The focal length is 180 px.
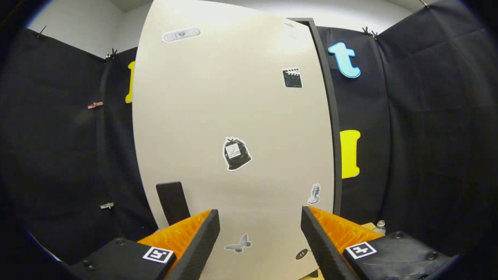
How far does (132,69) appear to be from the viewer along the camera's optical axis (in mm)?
804

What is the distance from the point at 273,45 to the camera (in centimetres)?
31.1

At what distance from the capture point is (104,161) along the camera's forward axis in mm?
775

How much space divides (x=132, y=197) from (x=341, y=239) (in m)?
1.024

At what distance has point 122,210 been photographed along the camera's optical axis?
776 millimetres

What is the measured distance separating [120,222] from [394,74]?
1.982m

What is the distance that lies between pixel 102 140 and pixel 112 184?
28.8 cm

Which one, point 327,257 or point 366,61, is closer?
point 327,257

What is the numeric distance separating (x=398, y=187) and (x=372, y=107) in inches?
24.19

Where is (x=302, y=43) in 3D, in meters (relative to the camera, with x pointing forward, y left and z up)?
(0.342, -0.120, 0.250)

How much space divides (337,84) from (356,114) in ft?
0.742

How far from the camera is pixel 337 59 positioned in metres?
0.882

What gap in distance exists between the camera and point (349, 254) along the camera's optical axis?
63mm

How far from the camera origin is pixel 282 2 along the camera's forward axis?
2.889 ft

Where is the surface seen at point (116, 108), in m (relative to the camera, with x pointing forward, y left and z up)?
(0.799, 0.739, 0.190)

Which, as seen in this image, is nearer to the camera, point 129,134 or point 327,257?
point 327,257

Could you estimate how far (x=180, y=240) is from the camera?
0.094m

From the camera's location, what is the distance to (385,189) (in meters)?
0.916

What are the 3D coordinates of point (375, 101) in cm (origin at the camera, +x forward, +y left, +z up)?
(89.1, -77.3, 26.6)

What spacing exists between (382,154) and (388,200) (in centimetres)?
37.8
